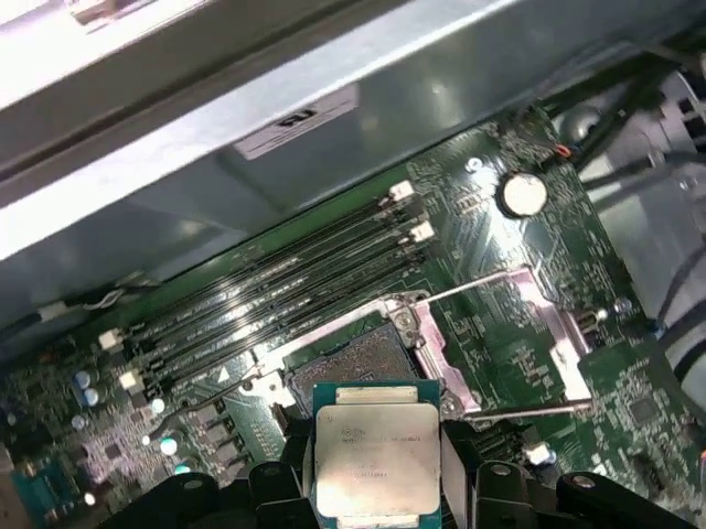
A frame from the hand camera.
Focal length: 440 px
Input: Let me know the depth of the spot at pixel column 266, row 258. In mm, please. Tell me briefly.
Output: The depth is 211 millimetres.
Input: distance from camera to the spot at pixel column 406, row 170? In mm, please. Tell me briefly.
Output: Close to 214 millimetres.
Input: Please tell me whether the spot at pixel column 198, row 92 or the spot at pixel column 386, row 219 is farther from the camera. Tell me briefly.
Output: I think the spot at pixel column 386, row 219.
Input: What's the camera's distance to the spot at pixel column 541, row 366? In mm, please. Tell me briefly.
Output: Maybe 216 millimetres.
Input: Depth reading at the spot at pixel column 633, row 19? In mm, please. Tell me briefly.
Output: It's roughly 167 millimetres from the lens.
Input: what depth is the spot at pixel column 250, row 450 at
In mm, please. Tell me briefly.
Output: Somewhere near 216 millimetres.
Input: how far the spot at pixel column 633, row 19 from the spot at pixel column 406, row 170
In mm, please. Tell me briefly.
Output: Around 106 millimetres.
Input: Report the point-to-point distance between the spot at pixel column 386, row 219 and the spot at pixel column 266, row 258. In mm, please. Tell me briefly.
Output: Just about 60 millimetres.
